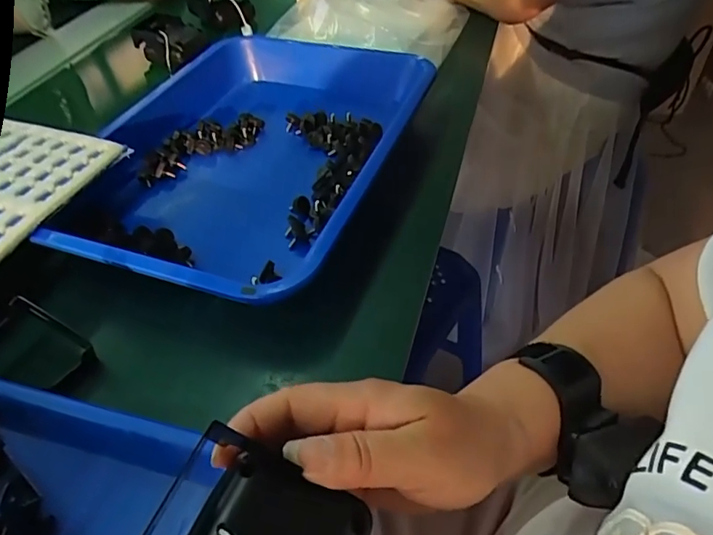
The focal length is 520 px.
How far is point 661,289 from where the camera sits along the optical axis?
336 millimetres

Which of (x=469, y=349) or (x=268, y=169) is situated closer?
(x=268, y=169)

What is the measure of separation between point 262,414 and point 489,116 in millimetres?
743

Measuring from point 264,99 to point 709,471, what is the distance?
0.56m

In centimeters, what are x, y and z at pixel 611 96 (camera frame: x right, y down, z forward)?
(40.4, -27.1, 82.7)

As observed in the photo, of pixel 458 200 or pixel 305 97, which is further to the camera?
pixel 458 200

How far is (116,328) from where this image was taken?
1.412ft

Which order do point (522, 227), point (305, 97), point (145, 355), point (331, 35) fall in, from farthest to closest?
1. point (522, 227)
2. point (331, 35)
3. point (305, 97)
4. point (145, 355)

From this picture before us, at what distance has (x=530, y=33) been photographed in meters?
0.81

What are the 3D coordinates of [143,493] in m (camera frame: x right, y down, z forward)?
(-0.119, 0.126, 0.292)

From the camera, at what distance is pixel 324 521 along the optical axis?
203mm

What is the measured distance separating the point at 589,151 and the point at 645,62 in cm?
18.2

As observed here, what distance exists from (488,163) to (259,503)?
858 mm

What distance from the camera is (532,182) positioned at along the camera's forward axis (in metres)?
1.01

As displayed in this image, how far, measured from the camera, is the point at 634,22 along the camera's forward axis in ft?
2.48

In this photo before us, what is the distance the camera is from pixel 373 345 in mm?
635

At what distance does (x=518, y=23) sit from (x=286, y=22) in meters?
0.33

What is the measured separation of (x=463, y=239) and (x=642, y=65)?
478 millimetres

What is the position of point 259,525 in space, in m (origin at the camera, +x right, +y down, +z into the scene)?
(-0.036, 0.097, 0.197)

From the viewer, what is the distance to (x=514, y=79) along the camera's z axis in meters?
0.80

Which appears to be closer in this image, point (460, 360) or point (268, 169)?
point (268, 169)

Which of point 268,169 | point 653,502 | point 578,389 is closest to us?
point 653,502

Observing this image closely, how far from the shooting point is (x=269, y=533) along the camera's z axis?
0.645 ft
